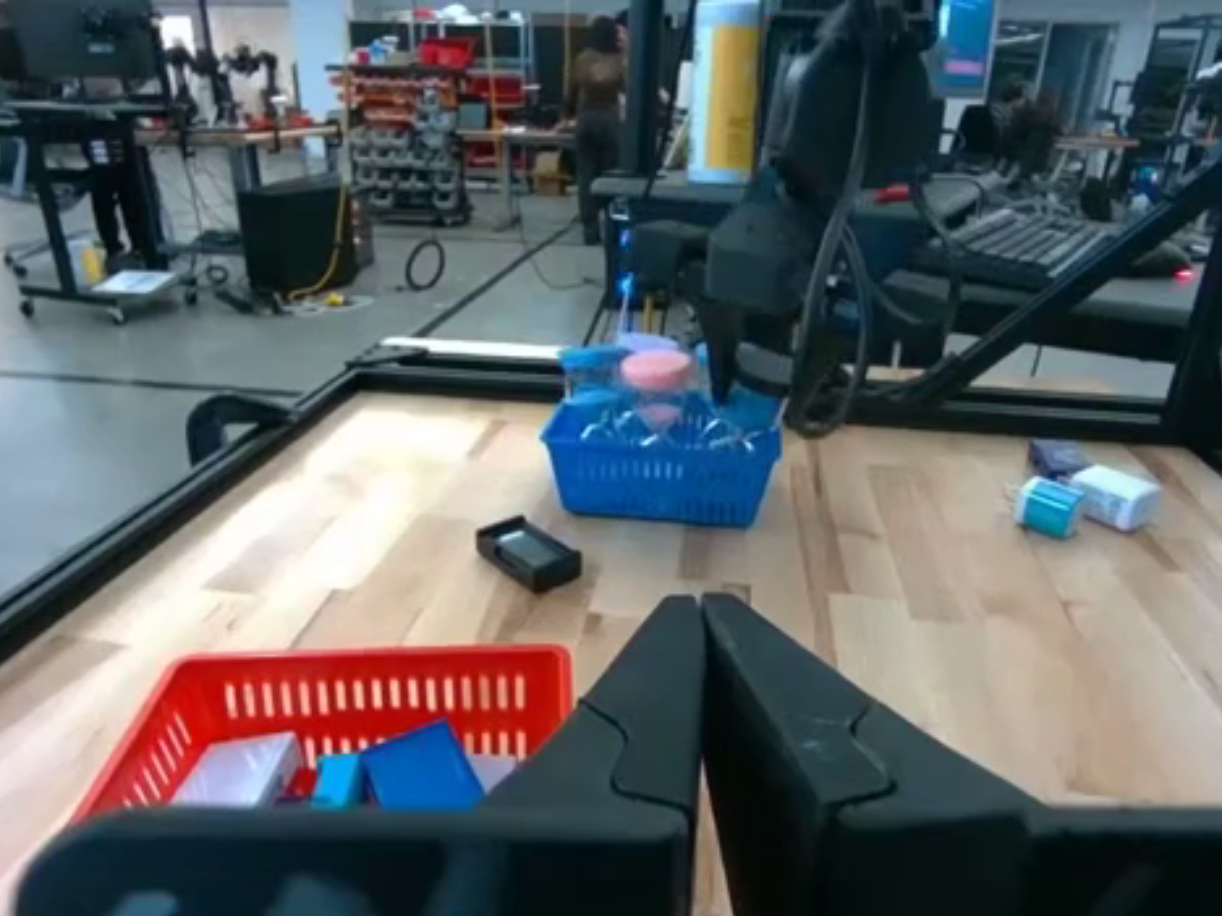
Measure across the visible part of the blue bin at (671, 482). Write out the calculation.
Real size ≈ 13.8 cm
Edge pixels: (550, 457), (766, 482)
Size in pixels = √((766 − 550)² + (482 − 457)²) = 217 px
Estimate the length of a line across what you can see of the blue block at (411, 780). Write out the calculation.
Real size ≈ 3.4 cm
Edge pixels: (375, 795), (468, 759)
Size in pixels = √((468 − 375)² + (795 − 759)²) = 100 px
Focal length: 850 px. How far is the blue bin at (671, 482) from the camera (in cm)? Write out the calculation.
Distance = focal length × real size ÷ size in pixels = 850 × 13.8 ÷ 217 = 54.1 cm
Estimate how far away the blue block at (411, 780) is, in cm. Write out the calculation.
Distance = focal length × real size ÷ size in pixels = 850 × 3.4 ÷ 100 = 28.9 cm
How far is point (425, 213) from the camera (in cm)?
517.9
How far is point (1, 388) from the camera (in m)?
3.08
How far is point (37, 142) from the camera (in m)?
3.48
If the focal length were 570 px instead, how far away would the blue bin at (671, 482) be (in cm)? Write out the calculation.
Distance = focal length × real size ÷ size in pixels = 570 × 13.8 ÷ 217 = 36.2 cm
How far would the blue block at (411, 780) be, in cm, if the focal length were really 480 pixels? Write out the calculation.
Distance = focal length × real size ÷ size in pixels = 480 × 3.4 ÷ 100 = 16.3 cm
